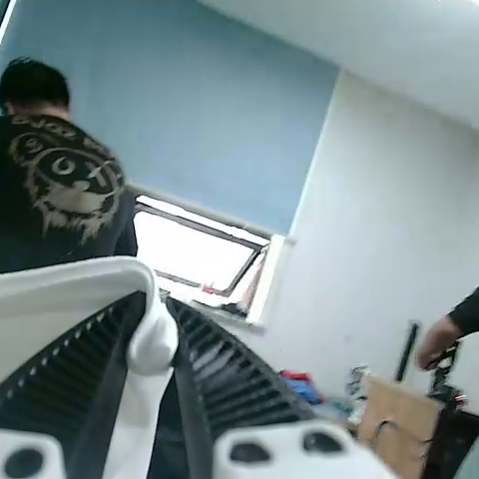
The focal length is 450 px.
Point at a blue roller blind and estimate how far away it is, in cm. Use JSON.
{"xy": [210, 107], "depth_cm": 197.1}
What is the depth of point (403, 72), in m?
2.07
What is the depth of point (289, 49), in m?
2.05
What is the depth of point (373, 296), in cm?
212.3
